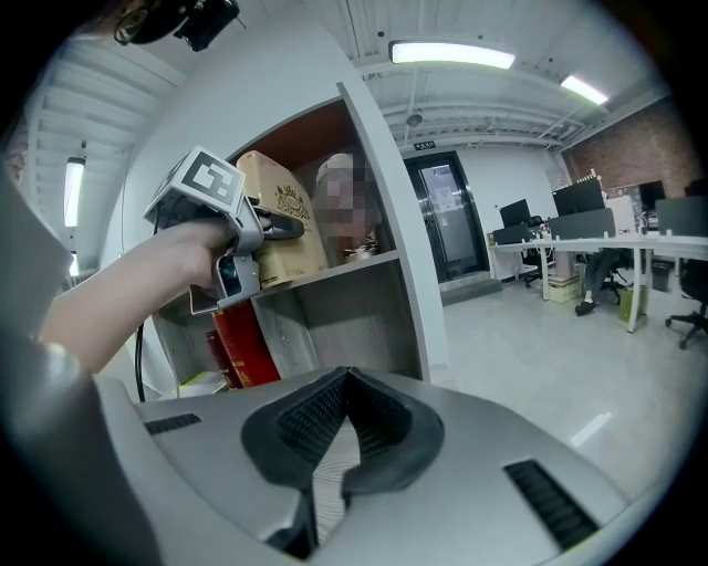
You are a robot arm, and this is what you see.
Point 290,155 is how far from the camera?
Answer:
28.6 centimetres
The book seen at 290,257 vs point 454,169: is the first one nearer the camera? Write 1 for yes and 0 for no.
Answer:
1
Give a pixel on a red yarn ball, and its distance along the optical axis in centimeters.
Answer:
not found
